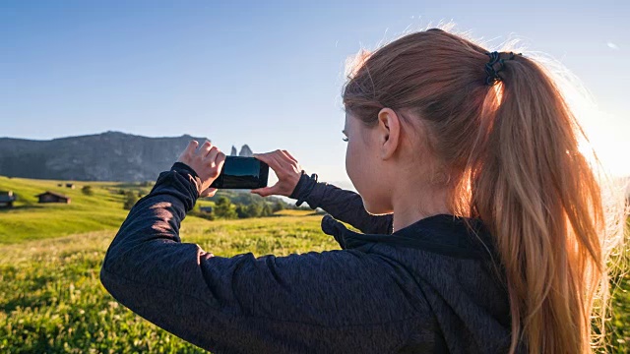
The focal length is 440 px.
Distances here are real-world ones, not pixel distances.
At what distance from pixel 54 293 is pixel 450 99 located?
7433 millimetres

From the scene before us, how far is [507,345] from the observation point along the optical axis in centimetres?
166

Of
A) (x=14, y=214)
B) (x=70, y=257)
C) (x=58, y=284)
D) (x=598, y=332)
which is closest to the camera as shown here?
(x=598, y=332)

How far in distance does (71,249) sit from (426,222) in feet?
49.5

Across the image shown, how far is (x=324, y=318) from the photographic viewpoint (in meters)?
1.49

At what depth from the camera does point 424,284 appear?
1.51 meters

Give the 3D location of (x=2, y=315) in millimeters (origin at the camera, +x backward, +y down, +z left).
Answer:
(-5879, 1866, 4216)

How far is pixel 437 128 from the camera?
72.7 inches

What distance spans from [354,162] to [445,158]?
401mm

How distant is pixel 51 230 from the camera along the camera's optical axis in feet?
186

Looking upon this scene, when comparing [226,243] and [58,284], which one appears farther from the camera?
[226,243]

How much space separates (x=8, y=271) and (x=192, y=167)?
10.2 meters

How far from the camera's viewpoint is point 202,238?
54.8 ft

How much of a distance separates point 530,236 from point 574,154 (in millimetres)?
434

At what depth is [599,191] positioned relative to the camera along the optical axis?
1856 millimetres

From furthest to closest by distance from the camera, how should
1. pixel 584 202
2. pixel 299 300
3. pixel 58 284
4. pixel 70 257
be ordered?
pixel 70 257
pixel 58 284
pixel 584 202
pixel 299 300

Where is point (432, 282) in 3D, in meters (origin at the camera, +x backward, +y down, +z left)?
(-1.51, 0.37, -0.41)

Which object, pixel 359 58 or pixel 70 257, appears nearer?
pixel 359 58

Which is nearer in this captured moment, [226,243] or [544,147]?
[544,147]

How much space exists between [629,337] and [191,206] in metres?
5.63

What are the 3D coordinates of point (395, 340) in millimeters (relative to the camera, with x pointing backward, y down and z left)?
(-1488, 560, -274)

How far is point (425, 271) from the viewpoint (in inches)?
60.0

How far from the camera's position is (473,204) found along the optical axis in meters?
1.88
